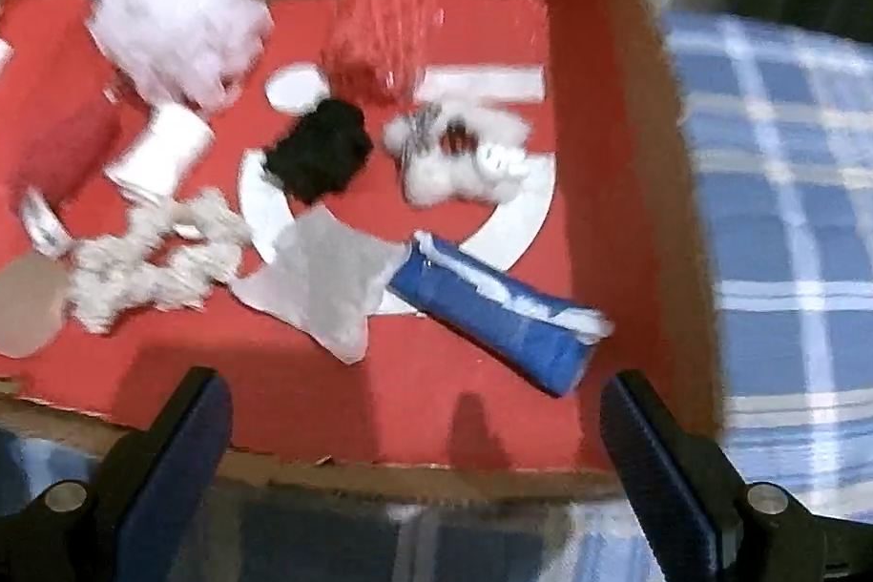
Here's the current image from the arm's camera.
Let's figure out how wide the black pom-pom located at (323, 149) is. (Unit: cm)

My estimate is 4.5 centimeters.

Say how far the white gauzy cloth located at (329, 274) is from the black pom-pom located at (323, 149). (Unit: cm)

Close to 5.0 centimeters.

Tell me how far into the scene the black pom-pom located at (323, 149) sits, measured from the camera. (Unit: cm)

I'd say 23.4 centimeters.

